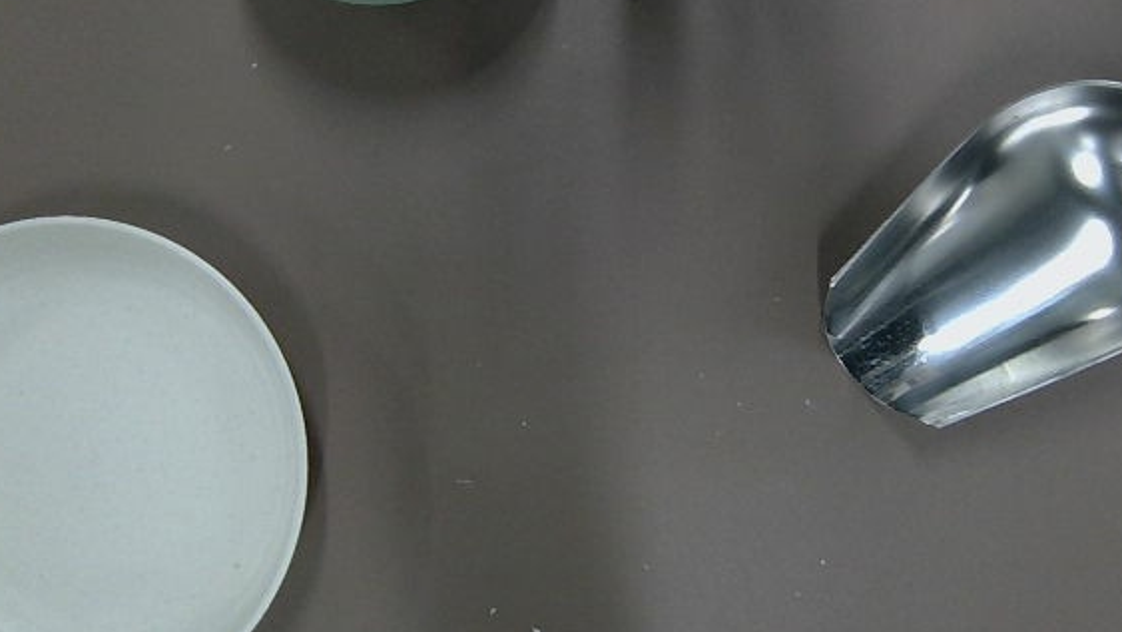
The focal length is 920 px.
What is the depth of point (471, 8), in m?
0.386
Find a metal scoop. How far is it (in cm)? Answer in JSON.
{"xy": [1031, 258], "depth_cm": 34.3}
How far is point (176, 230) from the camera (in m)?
0.389
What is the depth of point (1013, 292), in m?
0.344
